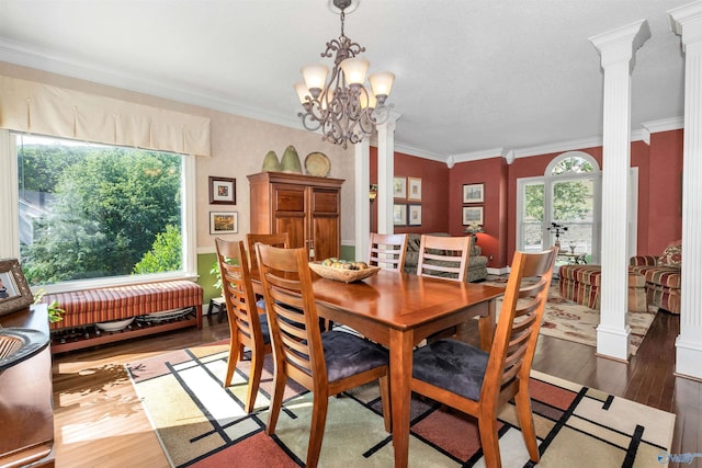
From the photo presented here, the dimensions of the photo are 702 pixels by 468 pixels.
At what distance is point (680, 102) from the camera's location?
444cm

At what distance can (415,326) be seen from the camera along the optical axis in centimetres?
144

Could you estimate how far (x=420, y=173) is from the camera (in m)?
7.30

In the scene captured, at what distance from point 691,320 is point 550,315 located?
5.60ft

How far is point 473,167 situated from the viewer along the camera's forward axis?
7613 millimetres

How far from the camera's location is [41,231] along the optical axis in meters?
3.26

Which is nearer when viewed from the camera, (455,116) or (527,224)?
(455,116)

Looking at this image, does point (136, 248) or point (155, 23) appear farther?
point (136, 248)

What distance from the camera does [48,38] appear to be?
285 centimetres

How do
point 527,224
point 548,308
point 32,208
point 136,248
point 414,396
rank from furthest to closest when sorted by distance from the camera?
point 527,224 → point 548,308 → point 136,248 → point 32,208 → point 414,396

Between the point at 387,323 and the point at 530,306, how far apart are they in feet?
2.00

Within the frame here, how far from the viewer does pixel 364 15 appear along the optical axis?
2547mm

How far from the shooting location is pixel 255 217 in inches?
172

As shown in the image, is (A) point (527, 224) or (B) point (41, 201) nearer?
(B) point (41, 201)

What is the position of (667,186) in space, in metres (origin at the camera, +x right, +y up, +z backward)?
(4.77, 0.71, -5.32)

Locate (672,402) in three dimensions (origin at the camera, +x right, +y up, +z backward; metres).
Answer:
(2.01, -1.05, -2.20)

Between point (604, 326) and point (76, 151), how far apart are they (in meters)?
5.05

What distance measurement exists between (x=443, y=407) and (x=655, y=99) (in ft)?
15.5

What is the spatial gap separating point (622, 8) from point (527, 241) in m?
5.50

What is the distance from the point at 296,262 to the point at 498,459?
44.9 inches

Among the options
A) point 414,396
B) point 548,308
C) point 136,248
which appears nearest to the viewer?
point 414,396

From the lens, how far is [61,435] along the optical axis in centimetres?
188

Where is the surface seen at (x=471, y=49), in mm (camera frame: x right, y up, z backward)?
(1038, 1593, -3051)
